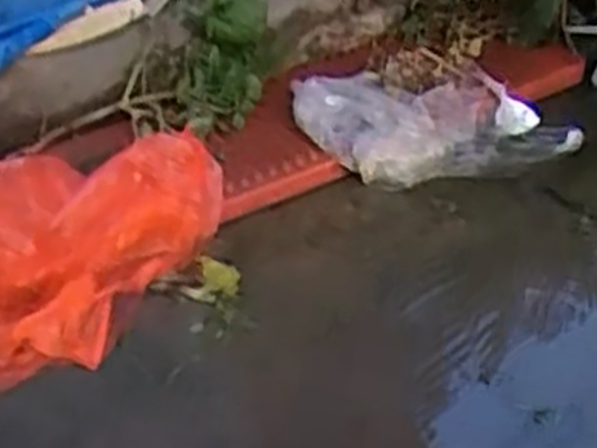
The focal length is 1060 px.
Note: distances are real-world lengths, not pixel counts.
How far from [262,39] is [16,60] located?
0.830 feet

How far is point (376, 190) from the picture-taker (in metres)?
1.081

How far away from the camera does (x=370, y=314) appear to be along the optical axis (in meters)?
0.931

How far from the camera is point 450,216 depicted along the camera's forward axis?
41.07 inches

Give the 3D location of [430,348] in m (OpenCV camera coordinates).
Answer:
(0.112, 0.106, 0.891)

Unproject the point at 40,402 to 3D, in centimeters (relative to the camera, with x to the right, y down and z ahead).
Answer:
(-20.4, 14.4, 88.4)

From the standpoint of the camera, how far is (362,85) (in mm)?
1152

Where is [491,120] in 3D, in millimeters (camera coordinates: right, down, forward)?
(211, -112, 1146)

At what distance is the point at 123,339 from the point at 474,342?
0.970 ft

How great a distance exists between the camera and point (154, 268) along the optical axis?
99.7 centimetres

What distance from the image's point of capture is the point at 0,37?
1128 mm

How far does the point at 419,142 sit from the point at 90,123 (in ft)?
1.122

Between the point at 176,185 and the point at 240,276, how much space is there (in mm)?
108

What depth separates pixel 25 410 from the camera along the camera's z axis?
2.878 feet

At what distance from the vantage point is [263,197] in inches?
42.20

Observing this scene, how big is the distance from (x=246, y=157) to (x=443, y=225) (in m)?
0.216

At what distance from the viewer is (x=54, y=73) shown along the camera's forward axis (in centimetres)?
116.7

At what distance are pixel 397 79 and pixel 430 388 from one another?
41.1cm
